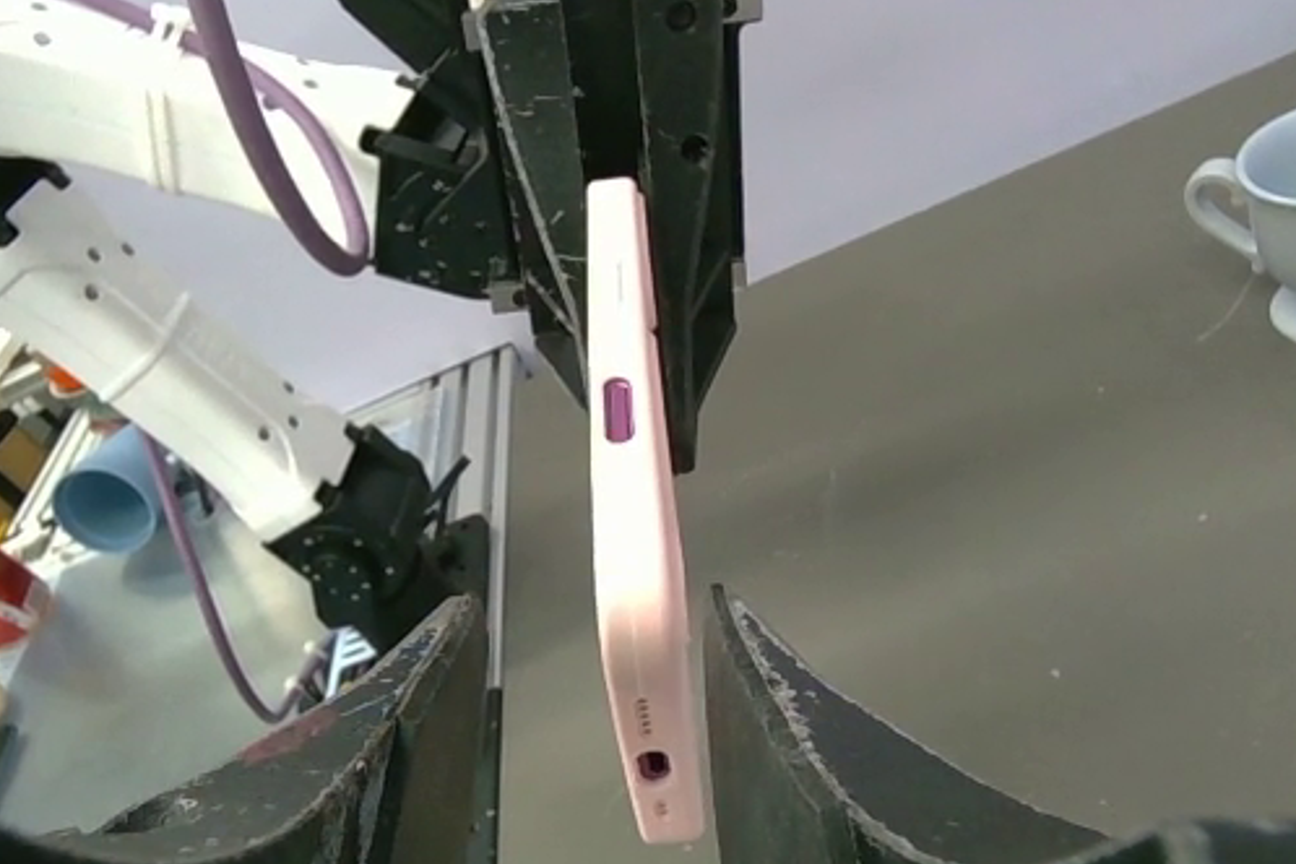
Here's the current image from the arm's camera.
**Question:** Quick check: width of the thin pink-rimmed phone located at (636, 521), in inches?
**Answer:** 0.5in

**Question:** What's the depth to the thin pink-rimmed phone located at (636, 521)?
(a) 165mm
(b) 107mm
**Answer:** (a)

